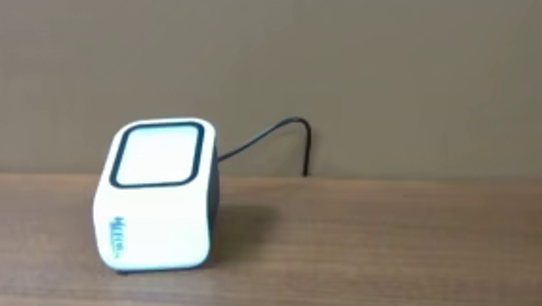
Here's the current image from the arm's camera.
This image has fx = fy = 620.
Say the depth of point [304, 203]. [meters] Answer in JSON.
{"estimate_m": 0.590}

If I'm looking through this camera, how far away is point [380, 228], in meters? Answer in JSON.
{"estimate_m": 0.532}

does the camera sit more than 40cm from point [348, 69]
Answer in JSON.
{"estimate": true}

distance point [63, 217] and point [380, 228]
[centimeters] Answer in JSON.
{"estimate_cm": 30.3}

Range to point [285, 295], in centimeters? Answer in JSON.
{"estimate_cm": 45.2}

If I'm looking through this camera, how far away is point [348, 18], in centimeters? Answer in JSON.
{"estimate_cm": 57.7}

